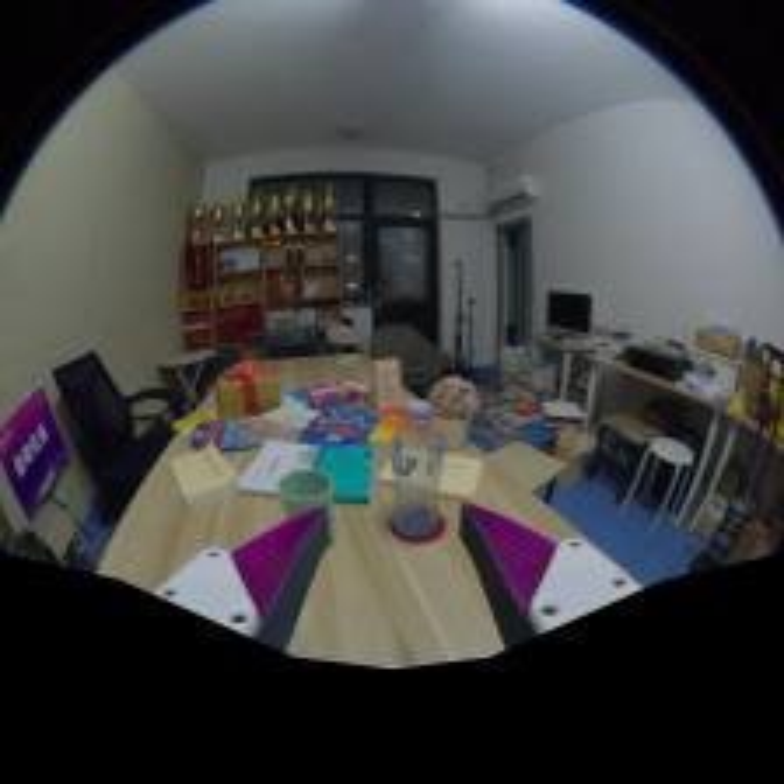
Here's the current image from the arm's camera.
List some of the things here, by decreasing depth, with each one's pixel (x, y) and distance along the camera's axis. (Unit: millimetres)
- black office chair: [302, 341], 2491 mm
- gold trophy: [197, 225], 2480 mm
- gold gift box: [267, 386], 883 mm
- white book: [274, 460], 632 mm
- teal book: [351, 467], 613 mm
- cream notebook: [460, 474], 592 mm
- cream notebook: [204, 474], 545 mm
- green cup: [313, 488], 436 mm

